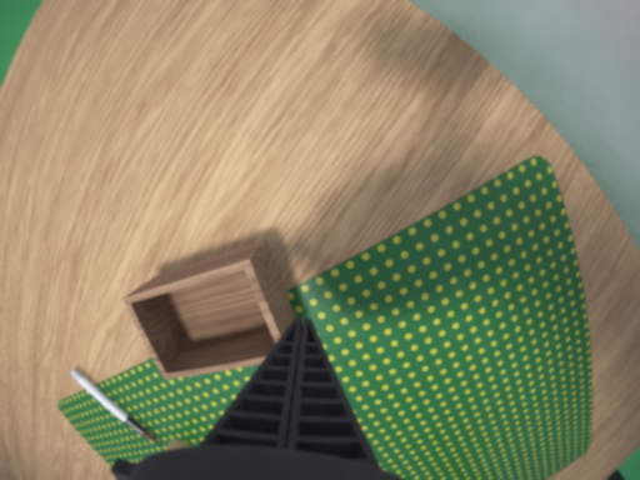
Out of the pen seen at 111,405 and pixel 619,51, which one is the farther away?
the pen seen at 111,405

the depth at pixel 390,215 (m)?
0.22 m

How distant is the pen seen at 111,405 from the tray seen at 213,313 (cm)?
19 cm

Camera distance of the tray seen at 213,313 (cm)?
24 cm

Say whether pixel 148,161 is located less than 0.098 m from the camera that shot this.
no

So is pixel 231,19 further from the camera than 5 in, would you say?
yes

